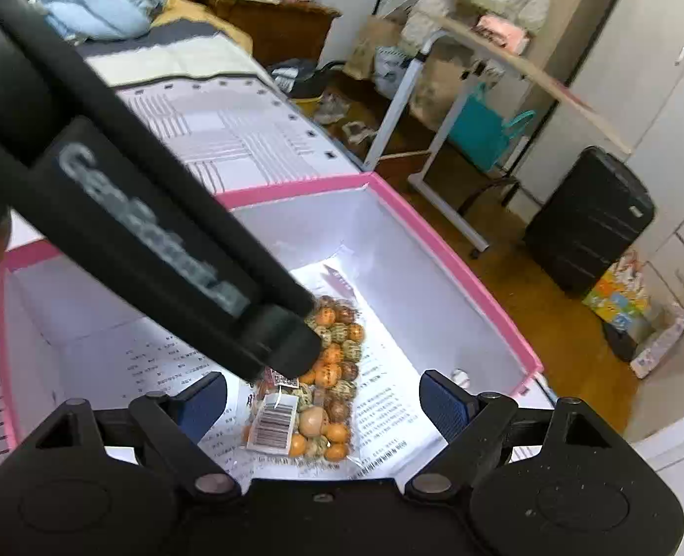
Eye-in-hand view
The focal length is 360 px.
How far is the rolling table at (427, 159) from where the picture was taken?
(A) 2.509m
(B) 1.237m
B
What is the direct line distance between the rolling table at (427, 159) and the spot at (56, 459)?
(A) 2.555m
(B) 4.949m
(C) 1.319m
C
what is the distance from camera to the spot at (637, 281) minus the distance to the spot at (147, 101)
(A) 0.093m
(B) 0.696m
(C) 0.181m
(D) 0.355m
B
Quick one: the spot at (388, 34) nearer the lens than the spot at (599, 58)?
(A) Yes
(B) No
B
